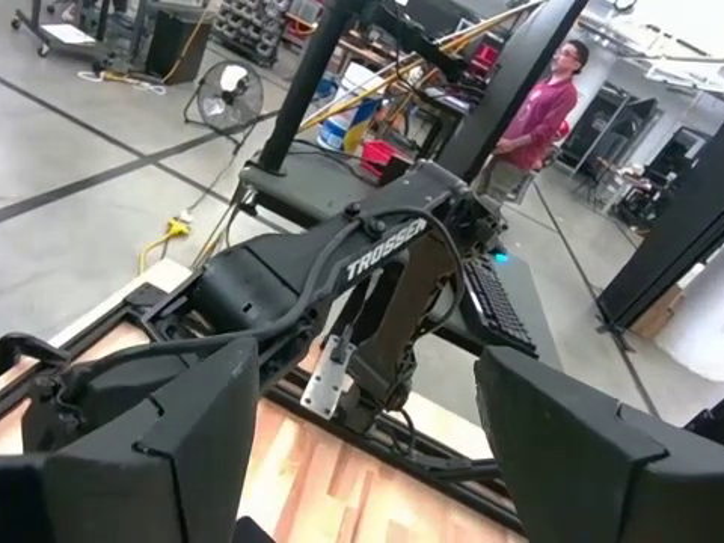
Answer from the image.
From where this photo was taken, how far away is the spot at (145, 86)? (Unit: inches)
Close to 153.7 inches.
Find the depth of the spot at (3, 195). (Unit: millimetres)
The camera is 2095 millimetres from the spot at (3, 195).
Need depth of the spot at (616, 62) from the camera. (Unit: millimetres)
5326 millimetres from the camera.
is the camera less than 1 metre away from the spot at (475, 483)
yes
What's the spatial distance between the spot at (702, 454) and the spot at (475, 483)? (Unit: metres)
Close to 0.734 metres.
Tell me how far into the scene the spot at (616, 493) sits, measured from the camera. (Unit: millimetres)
The spot at (616, 493) sits about 65 millimetres away.
